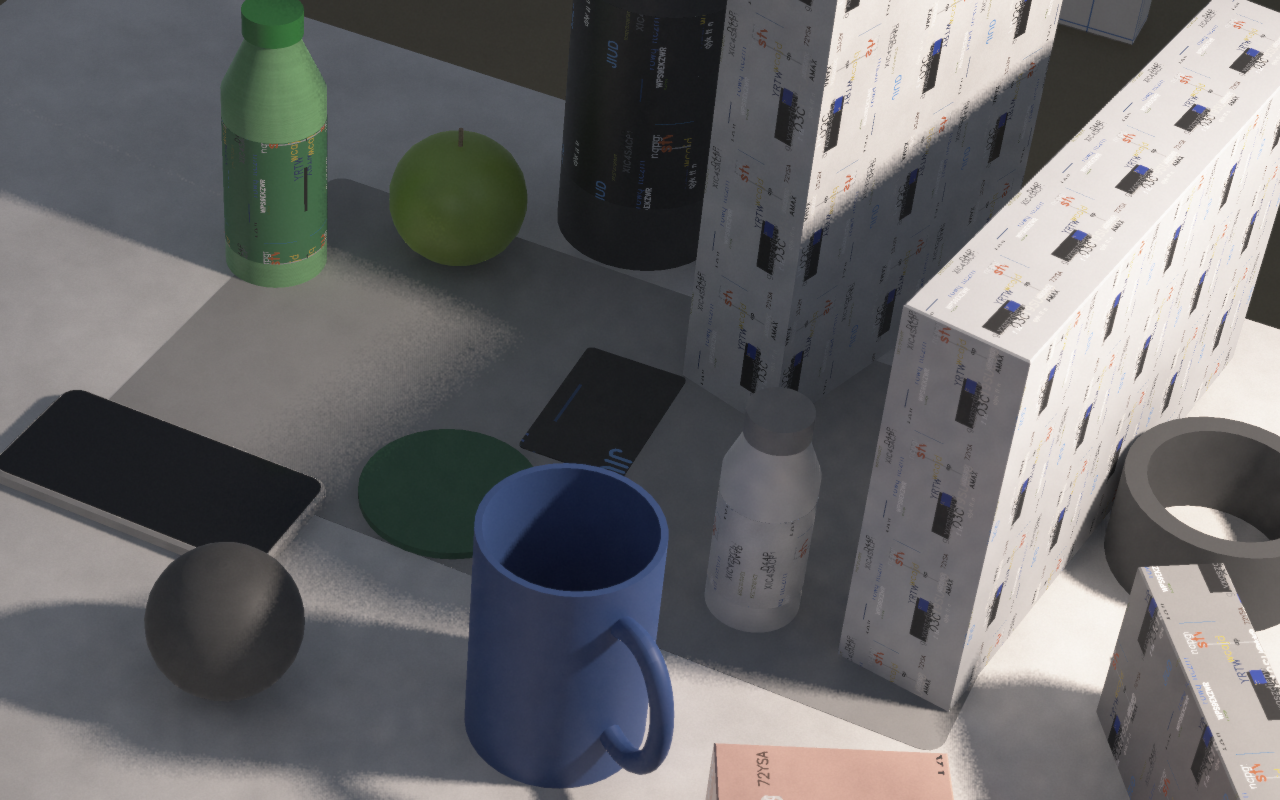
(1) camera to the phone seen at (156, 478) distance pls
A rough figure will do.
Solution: 1.15 m
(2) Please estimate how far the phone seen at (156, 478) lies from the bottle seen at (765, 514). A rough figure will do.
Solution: 0.29 m
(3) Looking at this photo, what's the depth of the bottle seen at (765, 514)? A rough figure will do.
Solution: 1.08 m
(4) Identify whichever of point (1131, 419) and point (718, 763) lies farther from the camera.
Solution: Point (1131, 419)
